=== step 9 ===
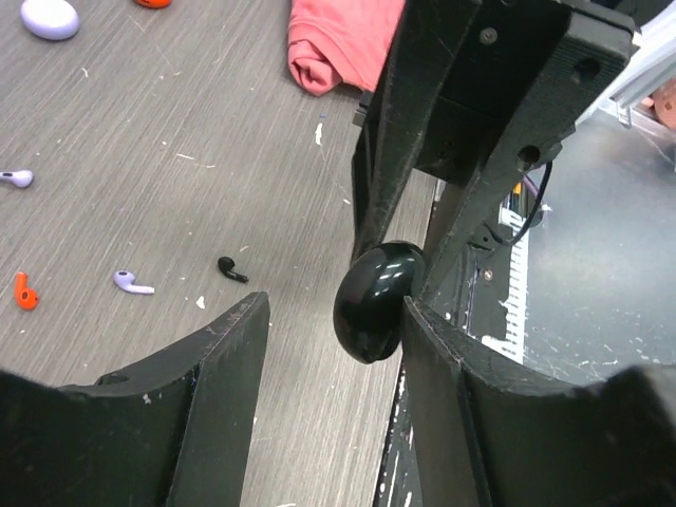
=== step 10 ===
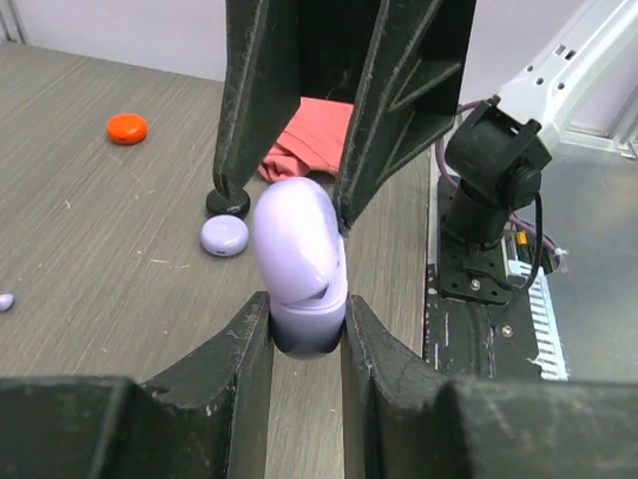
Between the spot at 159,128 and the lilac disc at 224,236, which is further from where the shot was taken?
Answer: spot at 159,128
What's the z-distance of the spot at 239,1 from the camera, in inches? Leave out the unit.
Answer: 5.9
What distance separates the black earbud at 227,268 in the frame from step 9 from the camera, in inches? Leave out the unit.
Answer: 14.6
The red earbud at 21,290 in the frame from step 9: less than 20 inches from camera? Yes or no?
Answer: yes
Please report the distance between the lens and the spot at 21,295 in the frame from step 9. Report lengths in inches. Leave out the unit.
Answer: 12.2
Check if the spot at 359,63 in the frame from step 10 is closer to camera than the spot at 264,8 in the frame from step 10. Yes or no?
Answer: no
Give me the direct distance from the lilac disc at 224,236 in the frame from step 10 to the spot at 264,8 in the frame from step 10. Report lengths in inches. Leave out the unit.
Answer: 13.1
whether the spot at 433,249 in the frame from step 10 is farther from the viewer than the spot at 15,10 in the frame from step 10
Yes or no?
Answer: no
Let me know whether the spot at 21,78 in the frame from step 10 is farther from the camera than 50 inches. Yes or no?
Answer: no
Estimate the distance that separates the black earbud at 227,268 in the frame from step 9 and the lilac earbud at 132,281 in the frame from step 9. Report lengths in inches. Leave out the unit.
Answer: 3.1
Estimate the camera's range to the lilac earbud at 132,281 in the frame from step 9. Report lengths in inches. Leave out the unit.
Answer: 13.7
